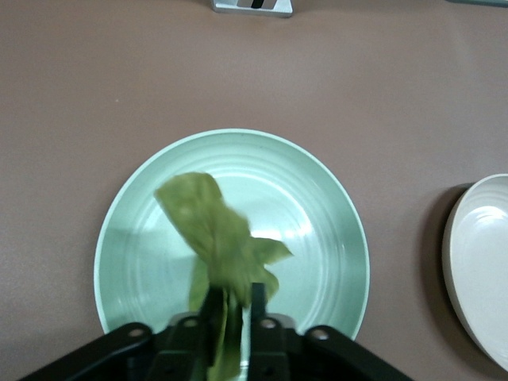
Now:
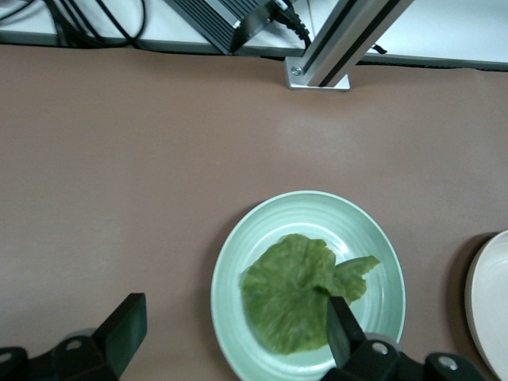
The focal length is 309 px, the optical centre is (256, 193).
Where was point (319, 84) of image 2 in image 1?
[251, 5]
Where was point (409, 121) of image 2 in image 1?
[369, 55]
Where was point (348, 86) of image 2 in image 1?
[290, 10]
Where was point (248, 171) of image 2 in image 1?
[160, 110]
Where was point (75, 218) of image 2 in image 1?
out of view
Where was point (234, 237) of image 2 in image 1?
[131, 192]
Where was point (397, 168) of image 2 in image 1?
[355, 109]
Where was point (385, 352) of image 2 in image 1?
on the gripper
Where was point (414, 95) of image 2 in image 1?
[374, 25]
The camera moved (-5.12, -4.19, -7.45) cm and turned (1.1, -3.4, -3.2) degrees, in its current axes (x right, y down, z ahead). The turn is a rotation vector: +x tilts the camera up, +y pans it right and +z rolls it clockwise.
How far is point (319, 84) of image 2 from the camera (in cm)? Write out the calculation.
In image 1: (251, 5)
Lens distortion: small
With the camera's turn undone = (251, 5) rotated by (-1.1, 3.4, 3.2) degrees = (280, 13)
Parallax in y = 13 − 84 = -71 px
Pixels from centre = 13 − 193 = -180 px
Depth = (focal length × move down − pixels from centre × move ahead) ÷ parallax = (309 × (-4.19) − (-180) × (-7.45)) ÷ (-71) = (-1294.71 − 1341) ÷ (-71) = -2635.71 ÷ (-71) = 37.1 cm
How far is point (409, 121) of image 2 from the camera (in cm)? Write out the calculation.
In image 1: (369, 55)
Lens distortion: small
With the camera's turn undone = (369, 55) rotated by (-1.1, 3.4, 3.2) degrees = (397, 66)
Parallax in y = 66 − 121 = -55 px
Pixels from centre = 66 − 193 = -127 px
Depth = (focal length × move down − pixels from centre × move ahead) ÷ parallax = (309 × (-4.19) − (-127) × (-7.45)) ÷ (-55) = (-1294.71 − 946.15) ÷ (-55) = -2240.86 ÷ (-55) = 40.7 cm
